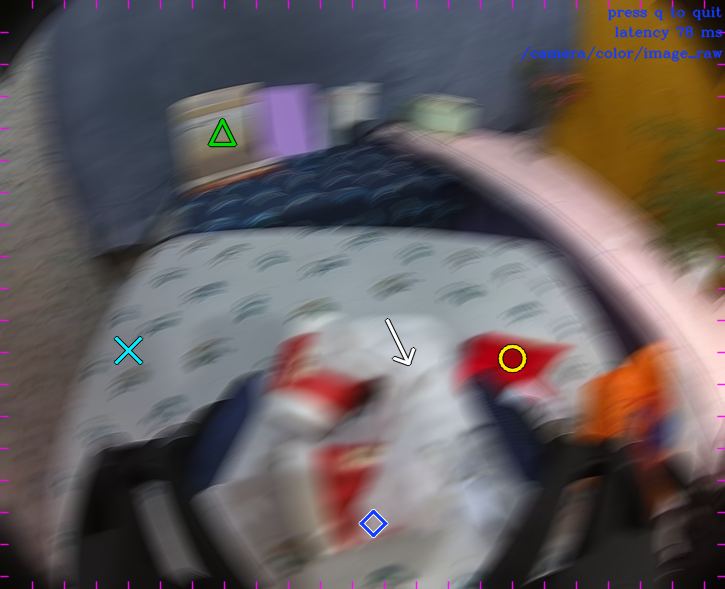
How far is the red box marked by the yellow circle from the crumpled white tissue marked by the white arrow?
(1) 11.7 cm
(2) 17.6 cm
(1)
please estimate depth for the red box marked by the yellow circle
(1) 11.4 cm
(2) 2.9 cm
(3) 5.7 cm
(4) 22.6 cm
(4)
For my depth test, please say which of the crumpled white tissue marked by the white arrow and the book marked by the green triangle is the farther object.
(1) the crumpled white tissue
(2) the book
(2)
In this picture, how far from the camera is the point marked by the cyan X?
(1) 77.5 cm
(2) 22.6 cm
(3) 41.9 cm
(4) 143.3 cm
(2)
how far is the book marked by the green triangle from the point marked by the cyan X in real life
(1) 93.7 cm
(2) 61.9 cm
(2)
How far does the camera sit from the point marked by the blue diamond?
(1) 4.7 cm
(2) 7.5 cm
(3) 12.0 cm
(3)
